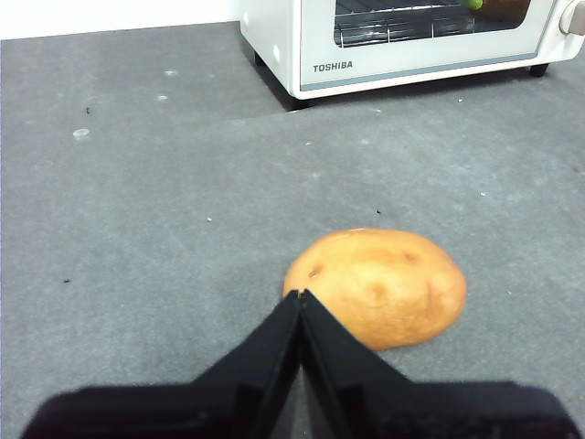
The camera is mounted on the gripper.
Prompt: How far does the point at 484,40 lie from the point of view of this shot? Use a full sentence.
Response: The point at 484,40 appears at a camera distance of 0.447 m.

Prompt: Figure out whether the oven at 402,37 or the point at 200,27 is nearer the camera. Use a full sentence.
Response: For the point at 200,27 versus the oven at 402,37, closer to the camera is the oven at 402,37.

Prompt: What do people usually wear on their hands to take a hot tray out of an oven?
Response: Oven mitts

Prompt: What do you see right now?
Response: I see a yellowish-brown potato on a dark grey surface just beyond my black gripper, with part of a white toaster oven behind it that has something inside.

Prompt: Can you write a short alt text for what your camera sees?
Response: A potato rests on a dark grey surface in front of a white Toshiba toaster oven.

